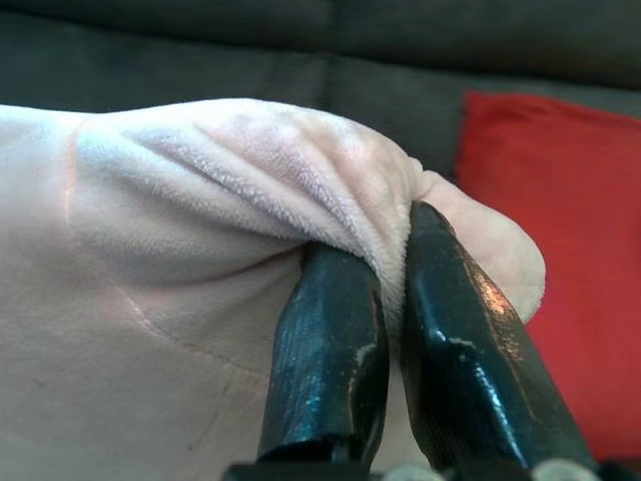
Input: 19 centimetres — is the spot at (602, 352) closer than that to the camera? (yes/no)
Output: no
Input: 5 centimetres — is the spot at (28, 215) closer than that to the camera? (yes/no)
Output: no
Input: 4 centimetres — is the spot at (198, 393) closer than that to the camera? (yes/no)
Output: no
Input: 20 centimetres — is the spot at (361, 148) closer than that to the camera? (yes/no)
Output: yes
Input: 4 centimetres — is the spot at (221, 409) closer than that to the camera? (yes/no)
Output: no
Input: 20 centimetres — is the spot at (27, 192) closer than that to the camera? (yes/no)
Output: yes
